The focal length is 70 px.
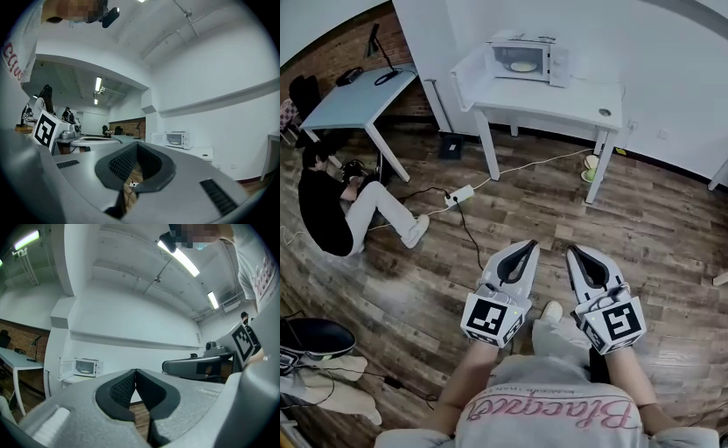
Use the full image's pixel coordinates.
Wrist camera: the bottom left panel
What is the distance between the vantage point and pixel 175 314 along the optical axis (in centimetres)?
267.4

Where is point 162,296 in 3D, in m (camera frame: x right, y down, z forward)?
(0.834, -1.442, 2.291)

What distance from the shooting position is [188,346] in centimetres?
251.4

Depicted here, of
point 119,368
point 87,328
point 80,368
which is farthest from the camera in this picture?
point 119,368

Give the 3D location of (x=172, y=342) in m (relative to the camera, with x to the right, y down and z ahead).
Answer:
(1.009, 0.206, 2.035)

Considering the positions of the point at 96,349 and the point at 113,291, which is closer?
the point at 96,349

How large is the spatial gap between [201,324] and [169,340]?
3.628 meters

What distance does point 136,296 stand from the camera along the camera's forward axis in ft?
6.302

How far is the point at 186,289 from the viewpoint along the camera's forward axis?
2.051m

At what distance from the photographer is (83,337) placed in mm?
1157

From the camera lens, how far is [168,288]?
6.869 feet

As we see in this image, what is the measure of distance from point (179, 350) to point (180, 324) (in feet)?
3.513

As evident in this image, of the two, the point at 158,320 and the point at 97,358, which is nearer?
the point at 97,358

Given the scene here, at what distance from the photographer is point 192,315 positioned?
10.628ft

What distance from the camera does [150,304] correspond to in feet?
6.908

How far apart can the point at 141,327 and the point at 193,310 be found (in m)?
2.781

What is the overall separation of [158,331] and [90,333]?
1610mm
